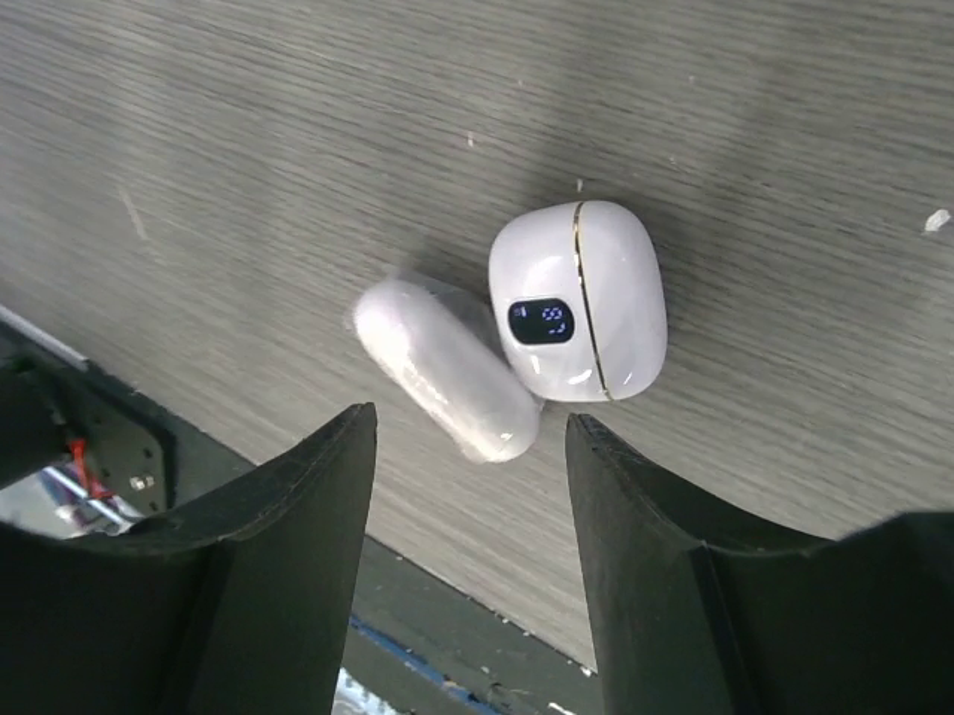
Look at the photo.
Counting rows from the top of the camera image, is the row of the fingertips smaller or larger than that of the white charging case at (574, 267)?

larger

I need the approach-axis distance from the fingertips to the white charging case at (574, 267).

25 mm

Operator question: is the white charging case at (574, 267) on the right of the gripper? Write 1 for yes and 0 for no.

1

